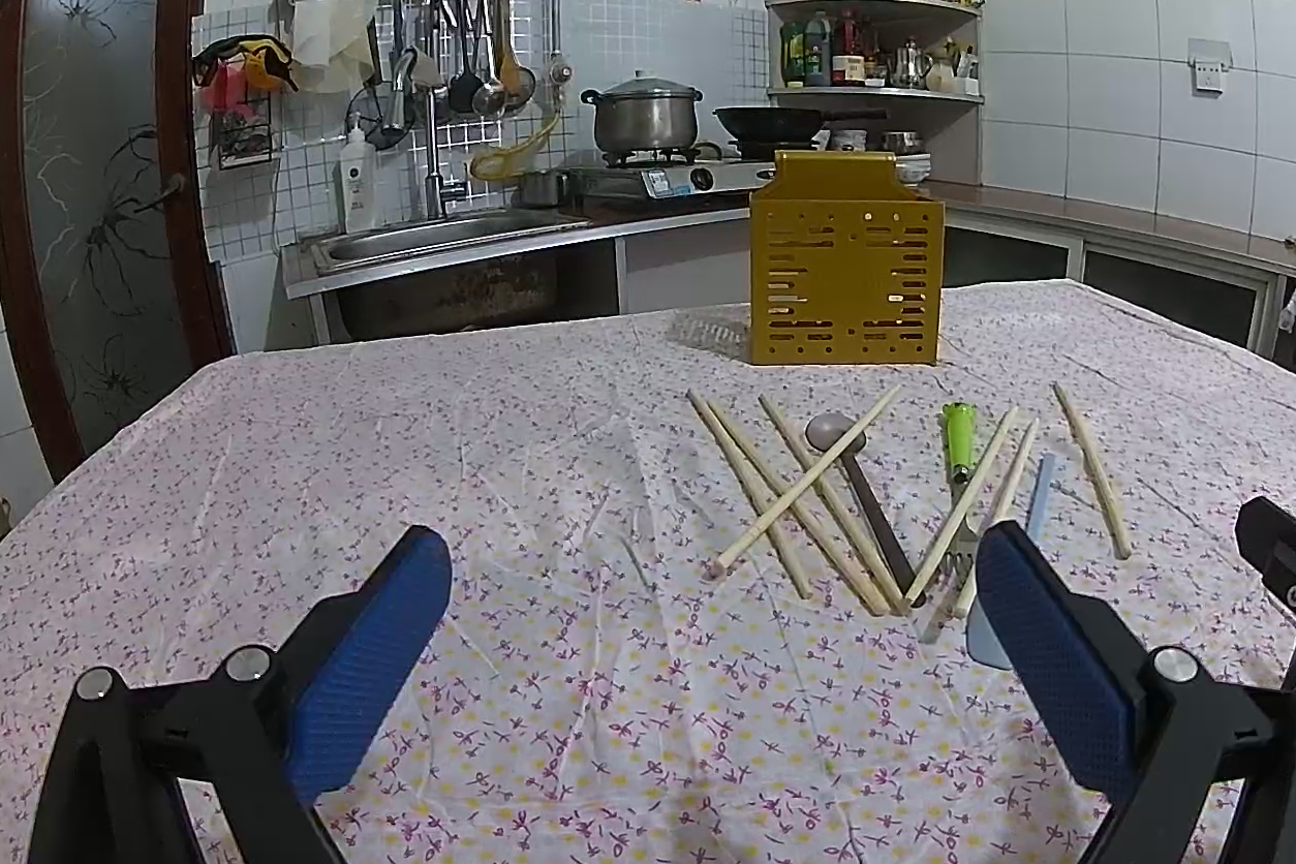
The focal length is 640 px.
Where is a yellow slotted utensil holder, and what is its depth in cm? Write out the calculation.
Pixel: (846, 272)
Edges: (749, 257), (943, 257)
Size in pixels = 943 − 749 = 194 px
True size ≈ 15.2 cm
Distance = focal length × true size / size in pixels = 640 × 15.2 / 194 = 50.1 cm
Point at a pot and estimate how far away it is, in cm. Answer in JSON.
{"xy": [643, 112], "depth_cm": 137.5}
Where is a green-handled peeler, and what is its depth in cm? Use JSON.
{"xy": [958, 434], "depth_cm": 36.3}
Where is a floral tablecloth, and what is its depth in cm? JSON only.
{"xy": [502, 439], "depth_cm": 38.7}
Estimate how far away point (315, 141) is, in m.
1.254
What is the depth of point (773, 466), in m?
0.350
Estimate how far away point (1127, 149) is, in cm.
160.8
